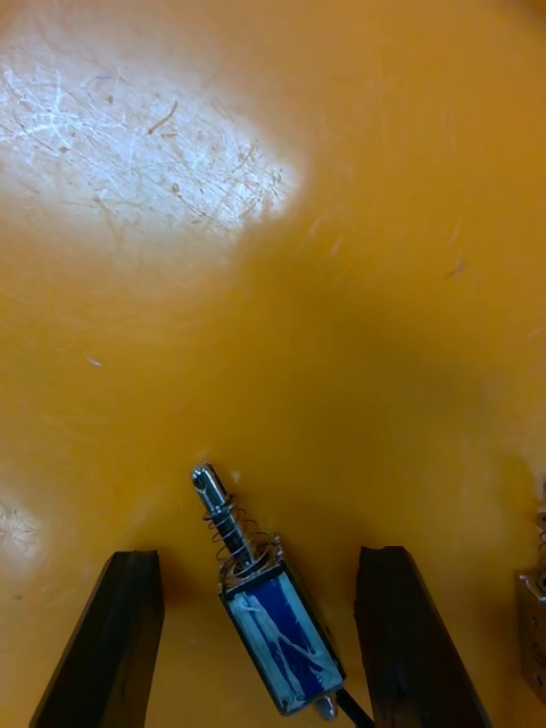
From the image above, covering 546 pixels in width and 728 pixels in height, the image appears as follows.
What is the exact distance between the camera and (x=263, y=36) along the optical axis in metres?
0.088

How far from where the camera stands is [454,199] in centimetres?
9.3

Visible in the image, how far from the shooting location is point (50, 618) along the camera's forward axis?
0.345 ft

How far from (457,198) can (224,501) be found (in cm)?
8.2

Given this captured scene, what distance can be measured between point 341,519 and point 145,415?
5.1 centimetres

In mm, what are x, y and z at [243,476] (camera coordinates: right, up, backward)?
(-4, -28, -101)

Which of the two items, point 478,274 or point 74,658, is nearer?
point 74,658

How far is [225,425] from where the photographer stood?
0.099 m

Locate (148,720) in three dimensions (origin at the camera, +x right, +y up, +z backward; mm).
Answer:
(-28, -91, -110)

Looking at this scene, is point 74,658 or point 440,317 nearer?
point 74,658

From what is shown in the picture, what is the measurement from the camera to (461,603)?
10.7 centimetres

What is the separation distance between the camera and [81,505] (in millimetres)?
101

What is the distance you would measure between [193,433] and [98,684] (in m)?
0.047

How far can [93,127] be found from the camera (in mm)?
89

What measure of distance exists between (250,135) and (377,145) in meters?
0.026

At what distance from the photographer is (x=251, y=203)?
92 mm

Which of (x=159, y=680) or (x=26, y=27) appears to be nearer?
(x=26, y=27)

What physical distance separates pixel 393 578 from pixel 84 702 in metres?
0.058

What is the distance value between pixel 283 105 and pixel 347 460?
7.7 centimetres

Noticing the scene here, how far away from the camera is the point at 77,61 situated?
0.287 feet

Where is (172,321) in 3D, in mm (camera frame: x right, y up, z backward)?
(-19, 7, -96)
